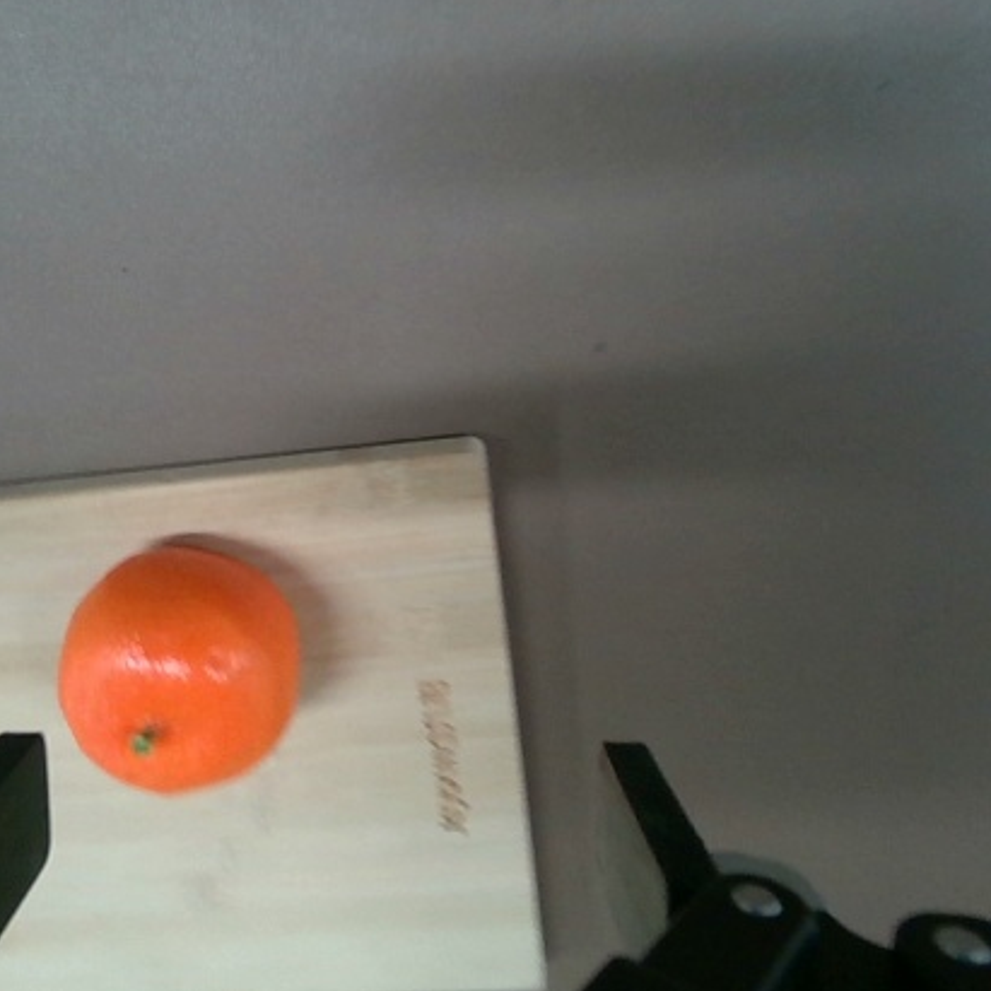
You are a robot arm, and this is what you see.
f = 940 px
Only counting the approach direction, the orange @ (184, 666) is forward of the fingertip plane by 105 mm.
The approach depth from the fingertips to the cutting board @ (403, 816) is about 178 mm.
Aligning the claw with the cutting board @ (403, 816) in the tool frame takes 18 mm to the right and 95 mm down.
